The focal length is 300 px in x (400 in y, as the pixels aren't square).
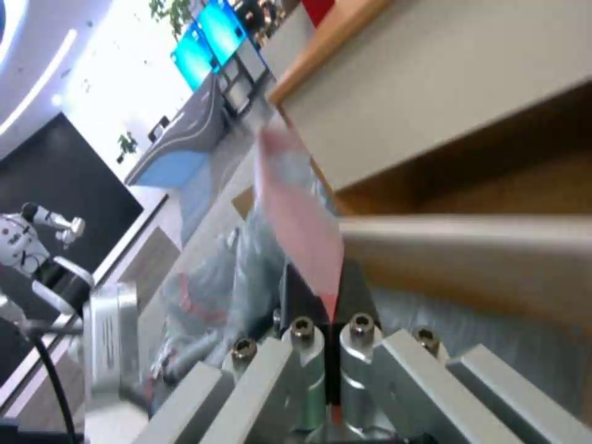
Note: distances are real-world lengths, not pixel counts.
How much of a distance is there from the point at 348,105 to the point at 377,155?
0.250ft

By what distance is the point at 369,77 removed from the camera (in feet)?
1.311

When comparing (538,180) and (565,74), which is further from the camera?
(538,180)

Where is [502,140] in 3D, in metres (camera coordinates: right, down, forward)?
(0.441, -0.133, 0.641)

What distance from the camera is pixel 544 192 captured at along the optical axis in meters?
0.507

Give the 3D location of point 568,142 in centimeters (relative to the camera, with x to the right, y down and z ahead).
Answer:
(48.3, -10.8, 52.9)

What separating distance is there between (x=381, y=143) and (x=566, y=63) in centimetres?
21.1

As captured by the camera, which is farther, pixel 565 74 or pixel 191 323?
pixel 191 323

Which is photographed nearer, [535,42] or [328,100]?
[535,42]

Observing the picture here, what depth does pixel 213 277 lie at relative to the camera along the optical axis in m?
0.968

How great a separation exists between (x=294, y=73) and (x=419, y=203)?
1.380ft

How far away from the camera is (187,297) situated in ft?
2.994

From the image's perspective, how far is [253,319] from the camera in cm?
65.4

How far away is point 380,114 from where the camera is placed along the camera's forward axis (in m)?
0.424

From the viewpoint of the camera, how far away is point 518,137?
0.613 metres

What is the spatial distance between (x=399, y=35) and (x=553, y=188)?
362 millimetres

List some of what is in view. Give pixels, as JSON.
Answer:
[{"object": "pink rim band", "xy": [302, 228]}]

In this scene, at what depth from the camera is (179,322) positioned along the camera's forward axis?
34.84 inches
